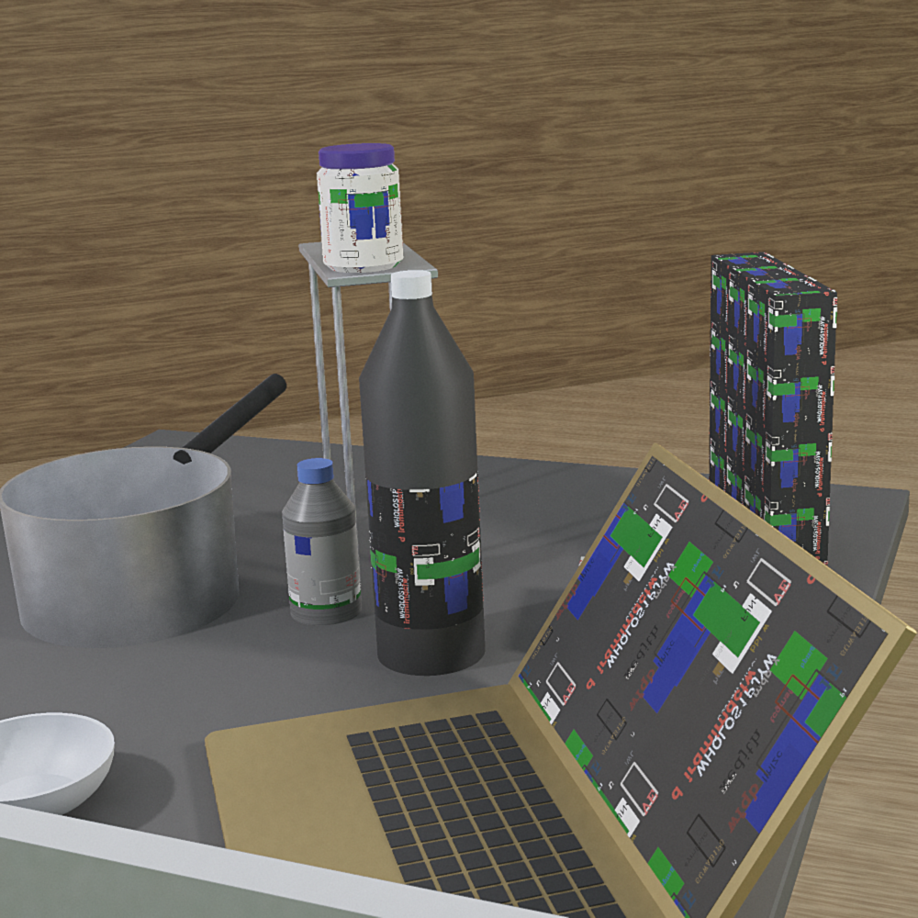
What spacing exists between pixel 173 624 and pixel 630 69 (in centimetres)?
371.4

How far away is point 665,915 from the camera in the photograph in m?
0.82

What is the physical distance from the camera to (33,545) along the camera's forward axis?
120.9cm

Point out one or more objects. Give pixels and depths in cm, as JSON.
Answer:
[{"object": "pot", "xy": [131, 554], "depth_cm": 120.0}, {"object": "box", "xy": [773, 393], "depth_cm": 119.7}]

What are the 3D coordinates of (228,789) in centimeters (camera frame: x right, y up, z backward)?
(-15.4, -22.0, -97.3)

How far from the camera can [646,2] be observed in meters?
4.55

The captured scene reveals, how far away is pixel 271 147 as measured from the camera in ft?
14.09

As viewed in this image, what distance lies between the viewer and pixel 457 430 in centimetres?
109.8

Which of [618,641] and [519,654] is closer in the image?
[618,641]

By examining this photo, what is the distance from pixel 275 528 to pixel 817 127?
3851mm

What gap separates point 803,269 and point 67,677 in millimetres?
4201

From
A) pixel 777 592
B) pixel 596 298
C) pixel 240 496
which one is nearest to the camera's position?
pixel 777 592

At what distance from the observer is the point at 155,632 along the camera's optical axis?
4.030 feet

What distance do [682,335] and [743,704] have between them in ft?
13.65

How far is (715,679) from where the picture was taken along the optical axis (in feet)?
2.88

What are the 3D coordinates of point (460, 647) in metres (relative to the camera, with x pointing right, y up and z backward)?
(0.001, -0.148, -1.148)

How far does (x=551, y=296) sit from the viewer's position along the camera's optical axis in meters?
4.73

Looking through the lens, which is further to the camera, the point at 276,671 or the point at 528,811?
the point at 276,671
